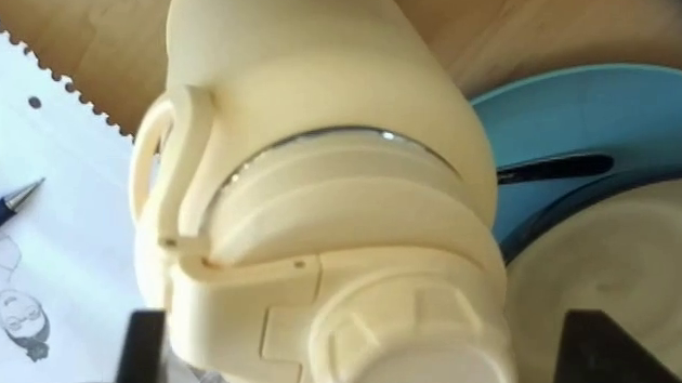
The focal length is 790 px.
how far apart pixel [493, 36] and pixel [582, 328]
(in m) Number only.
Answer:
0.269
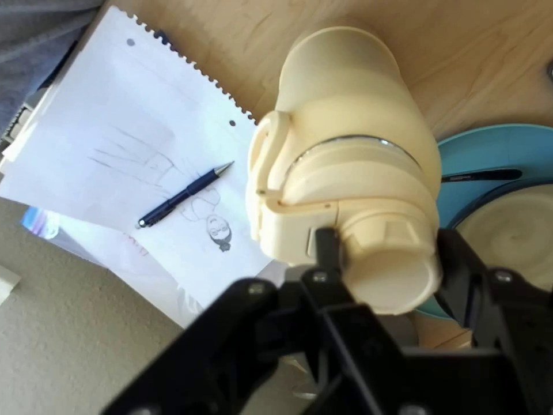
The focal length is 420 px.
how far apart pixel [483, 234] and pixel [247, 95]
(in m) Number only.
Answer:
0.291
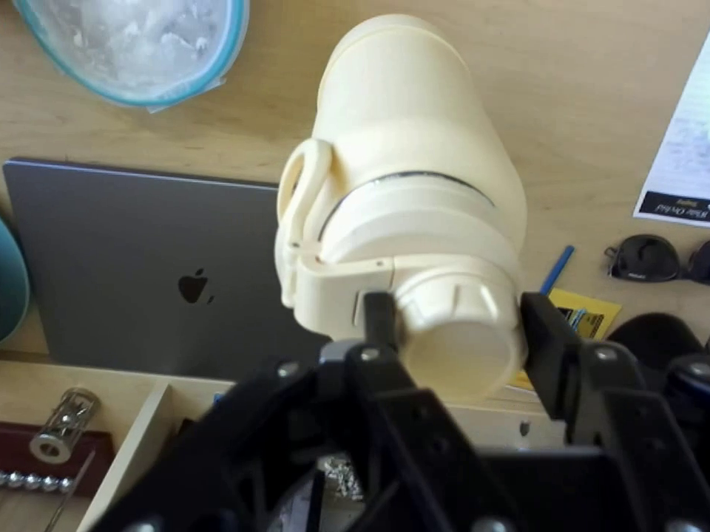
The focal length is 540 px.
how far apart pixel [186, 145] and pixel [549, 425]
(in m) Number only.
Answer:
0.519
